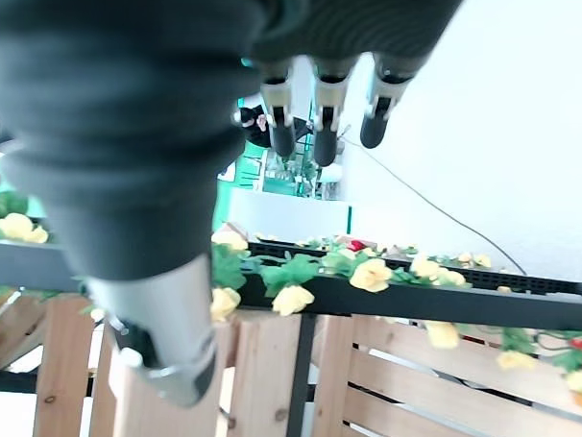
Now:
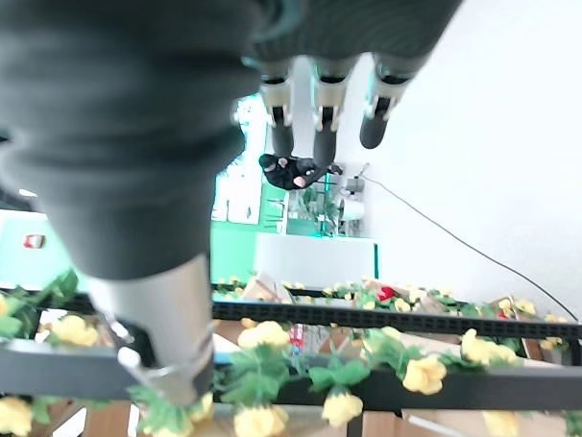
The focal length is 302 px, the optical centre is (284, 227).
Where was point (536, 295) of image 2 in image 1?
[495, 255]
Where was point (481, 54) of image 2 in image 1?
[475, 17]
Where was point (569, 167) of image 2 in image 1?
[540, 136]
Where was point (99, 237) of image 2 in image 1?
on the gripper
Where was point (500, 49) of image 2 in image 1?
[494, 13]
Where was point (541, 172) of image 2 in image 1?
[514, 140]
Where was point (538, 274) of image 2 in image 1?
[497, 235]
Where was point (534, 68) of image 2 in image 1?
[523, 36]
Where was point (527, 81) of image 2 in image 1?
[515, 48]
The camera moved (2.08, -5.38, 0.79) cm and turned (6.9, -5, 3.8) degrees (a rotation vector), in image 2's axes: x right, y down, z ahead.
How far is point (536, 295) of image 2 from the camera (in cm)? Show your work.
In image 1: (495, 255)
Lens distortion: small
Corrected for the turn = (495, 255) rotated by (-6.9, 5, -3.8) degrees = (544, 279)
Parallax in y = 279 - 295 = -16 px
Pixels from centre = 279 - 227 = 52 px
Depth = (focal length × move down - pixels from centre × move ahead) / parallax = (302 × (-5.38) - 52 × 0.79) / (-16) = (-1624.76 - 41.08) / (-16) = -1665.84 / (-16) = 104.1 cm
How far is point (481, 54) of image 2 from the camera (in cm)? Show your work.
In image 1: (475, 17)
Lens distortion: small
Corrected for the turn = (475, 17) rotated by (-6.9, 5, -3.8) degrees = (484, 45)
Parallax in y = 45 - 54 = -9 px, too small to triangulate
Estimated depth ≈ 154.1 cm
